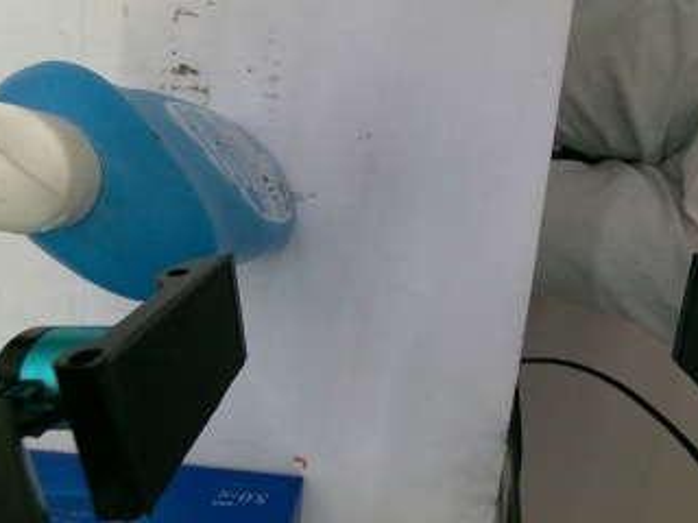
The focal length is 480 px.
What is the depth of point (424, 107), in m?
0.303
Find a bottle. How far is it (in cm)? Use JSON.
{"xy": [103, 168], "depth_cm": 13.6}
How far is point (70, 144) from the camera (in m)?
0.123
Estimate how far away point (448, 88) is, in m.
0.302
